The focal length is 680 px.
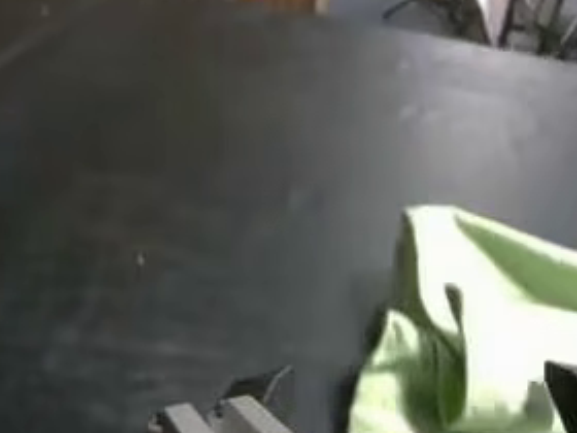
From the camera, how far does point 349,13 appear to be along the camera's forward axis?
3.336 metres

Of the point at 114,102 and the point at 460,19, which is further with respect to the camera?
the point at 460,19

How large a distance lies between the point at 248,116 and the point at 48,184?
12.9 centimetres

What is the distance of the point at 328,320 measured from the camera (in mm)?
270

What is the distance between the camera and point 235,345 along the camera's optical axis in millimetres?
252

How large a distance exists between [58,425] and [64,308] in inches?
2.15

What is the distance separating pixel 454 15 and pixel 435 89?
3148 millimetres

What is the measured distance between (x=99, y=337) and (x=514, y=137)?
30.6cm

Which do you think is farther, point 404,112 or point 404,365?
point 404,112

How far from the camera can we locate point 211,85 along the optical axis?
0.446 metres

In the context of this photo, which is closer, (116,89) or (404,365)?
(404,365)

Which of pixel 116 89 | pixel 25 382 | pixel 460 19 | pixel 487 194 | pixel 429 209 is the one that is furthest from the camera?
pixel 460 19

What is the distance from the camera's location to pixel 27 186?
12.83 inches

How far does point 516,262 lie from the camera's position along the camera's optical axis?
0.278 meters

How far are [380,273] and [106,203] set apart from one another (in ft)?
0.418

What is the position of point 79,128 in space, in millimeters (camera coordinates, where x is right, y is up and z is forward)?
(-108, 46, 377)

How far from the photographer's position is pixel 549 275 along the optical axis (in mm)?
274

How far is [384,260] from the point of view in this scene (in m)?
0.308

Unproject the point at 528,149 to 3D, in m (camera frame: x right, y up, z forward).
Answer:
(0.158, 0.044, 0.427)

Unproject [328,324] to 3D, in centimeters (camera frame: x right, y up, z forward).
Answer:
(1.7, -4.2, 26.7)

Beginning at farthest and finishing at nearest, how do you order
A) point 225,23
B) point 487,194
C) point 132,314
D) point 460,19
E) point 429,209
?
point 460,19 > point 225,23 > point 487,194 > point 429,209 > point 132,314

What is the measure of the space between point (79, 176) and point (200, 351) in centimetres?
13.0

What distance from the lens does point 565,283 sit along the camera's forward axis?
27.3 centimetres
